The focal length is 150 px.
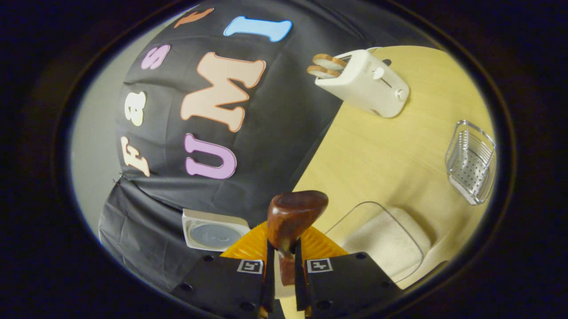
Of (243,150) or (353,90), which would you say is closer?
(353,90)

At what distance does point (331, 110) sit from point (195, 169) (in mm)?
795

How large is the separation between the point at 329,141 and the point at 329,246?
506mm

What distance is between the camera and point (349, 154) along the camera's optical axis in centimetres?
41.2

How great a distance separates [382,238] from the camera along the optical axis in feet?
0.668

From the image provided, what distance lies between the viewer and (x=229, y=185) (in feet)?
2.495

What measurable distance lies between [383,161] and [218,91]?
66.1 cm

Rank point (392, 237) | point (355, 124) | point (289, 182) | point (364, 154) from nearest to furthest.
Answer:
1. point (392, 237)
2. point (364, 154)
3. point (355, 124)
4. point (289, 182)

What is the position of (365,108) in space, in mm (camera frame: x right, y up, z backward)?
(224, 171, -324)

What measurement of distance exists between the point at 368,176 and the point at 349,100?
25.1cm

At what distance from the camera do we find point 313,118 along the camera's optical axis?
0.635 meters

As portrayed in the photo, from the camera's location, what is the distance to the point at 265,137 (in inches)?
25.38

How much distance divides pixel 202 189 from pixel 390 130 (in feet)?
3.108

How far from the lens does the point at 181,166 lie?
2.200 ft

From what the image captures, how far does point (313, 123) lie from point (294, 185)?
1.297ft

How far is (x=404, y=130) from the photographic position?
0.775ft

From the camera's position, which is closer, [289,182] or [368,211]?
[368,211]

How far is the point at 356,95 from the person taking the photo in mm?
256

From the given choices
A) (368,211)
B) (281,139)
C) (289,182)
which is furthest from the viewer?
(289,182)

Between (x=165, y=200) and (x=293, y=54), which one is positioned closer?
(x=293, y=54)

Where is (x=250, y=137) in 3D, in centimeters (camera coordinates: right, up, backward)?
(-15.6, 13.0, -63.3)

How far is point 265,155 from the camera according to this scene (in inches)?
27.20

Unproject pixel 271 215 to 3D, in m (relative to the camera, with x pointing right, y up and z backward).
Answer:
(-0.008, -0.037, -0.082)
